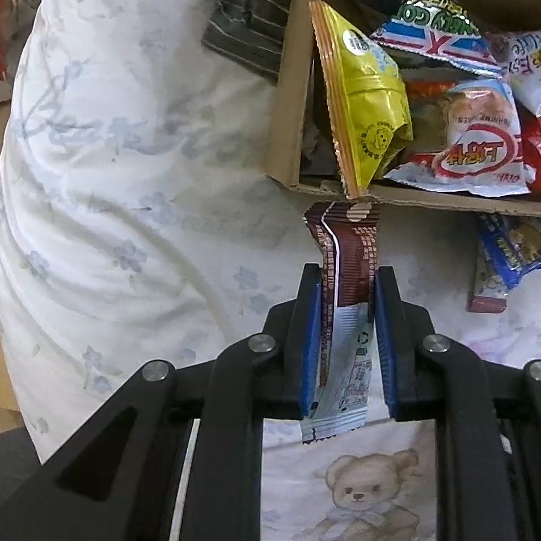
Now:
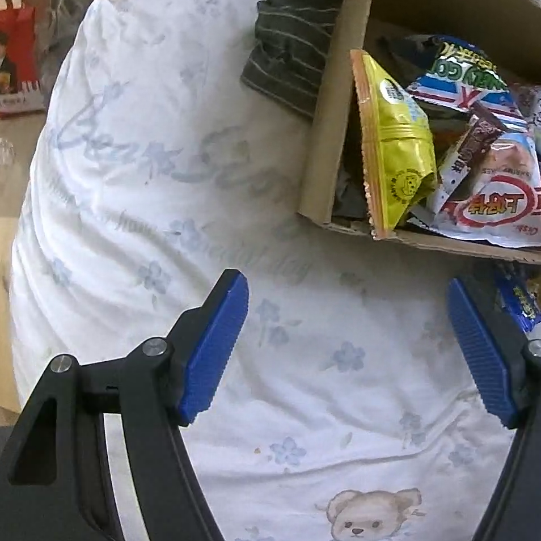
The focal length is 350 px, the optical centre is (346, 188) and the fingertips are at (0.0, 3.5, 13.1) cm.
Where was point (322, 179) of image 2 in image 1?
[288, 139]
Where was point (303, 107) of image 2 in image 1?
[267, 66]
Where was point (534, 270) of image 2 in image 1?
[517, 221]
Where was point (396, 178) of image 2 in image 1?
[366, 133]
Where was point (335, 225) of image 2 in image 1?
[304, 186]
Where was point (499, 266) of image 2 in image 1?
[481, 218]
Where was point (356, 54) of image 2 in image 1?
[316, 6]
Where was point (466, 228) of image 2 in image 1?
[445, 179]
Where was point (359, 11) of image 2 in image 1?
out of view
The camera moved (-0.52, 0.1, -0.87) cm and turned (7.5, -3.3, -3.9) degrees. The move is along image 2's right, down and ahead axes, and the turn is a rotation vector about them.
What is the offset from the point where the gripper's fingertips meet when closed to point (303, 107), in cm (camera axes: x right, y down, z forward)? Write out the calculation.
In image 1: (267, 66)
Lens distortion: small
Without the rotation = (267, 66) rotated by (-7.5, 3.3, 3.9) degrees = (297, 112)
Parallax in x = 297 − 303 = -6 px, too small to triangulate
Depth by eye ≈ 27.8 cm
Right of the camera ≈ -3.5 cm
Down from the camera ≈ -6.6 cm
Offset = (right, down, depth) − fingertips = (-3.5, -6.6, 27.8) − (0.0, 3.5, 13.1) = (-3.5, -10.1, 14.7) cm
Between the fingers? no
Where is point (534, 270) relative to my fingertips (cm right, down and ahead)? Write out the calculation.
In image 1: (517, 221)
Lens distortion: too large to triangulate
Depth by eye ≈ 24.6 cm
Right of the camera ≈ 15.1 cm
Down from the camera ≈ 6.6 cm
Offset = (right, down, depth) − fingertips = (15.1, 6.6, 24.6) − (0.0, 3.5, 13.1) = (15.1, 3.1, 11.5) cm
Between the fingers? no
